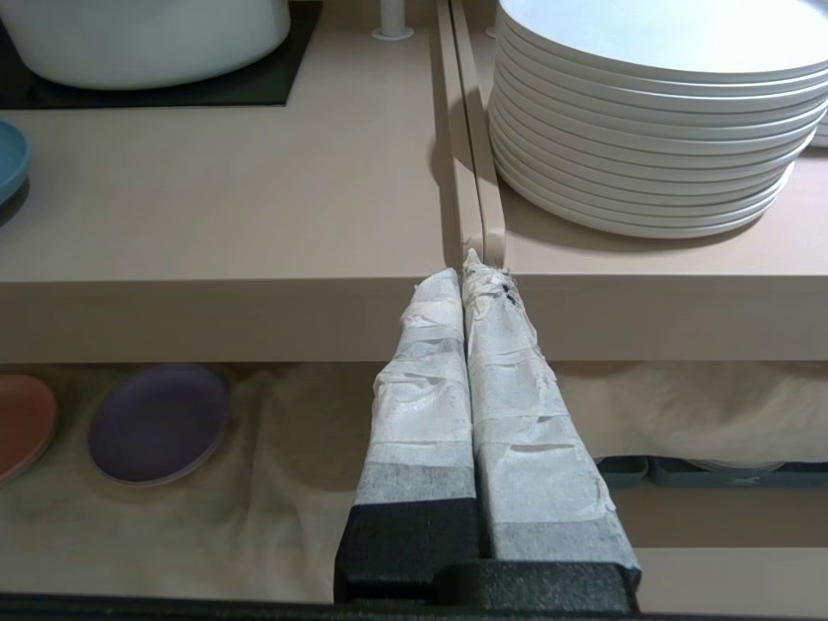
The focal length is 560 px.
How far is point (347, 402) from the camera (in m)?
0.78
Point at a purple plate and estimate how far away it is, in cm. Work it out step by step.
Location: (158, 428)
Endpoints: (91, 424), (226, 424)
Size in the image = 226 − 91 = 135 px
Actual size ≈ 18.5 cm
Depth = focal length × actual size / size in the image = 560 × 18.5 / 135 = 76.7 cm
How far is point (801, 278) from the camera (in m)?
0.37
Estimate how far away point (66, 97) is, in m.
0.56
